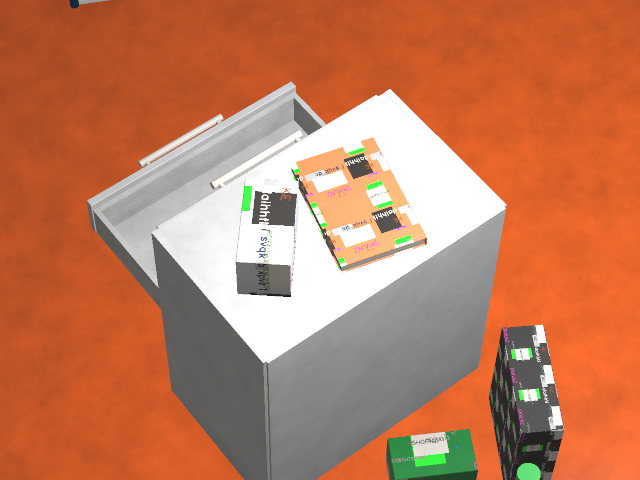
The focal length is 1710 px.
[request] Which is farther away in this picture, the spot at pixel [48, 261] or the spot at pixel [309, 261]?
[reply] The spot at pixel [48, 261].
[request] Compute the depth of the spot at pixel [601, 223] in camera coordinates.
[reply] Approx. 275 cm.
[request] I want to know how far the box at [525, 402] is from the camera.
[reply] Approx. 234 cm.
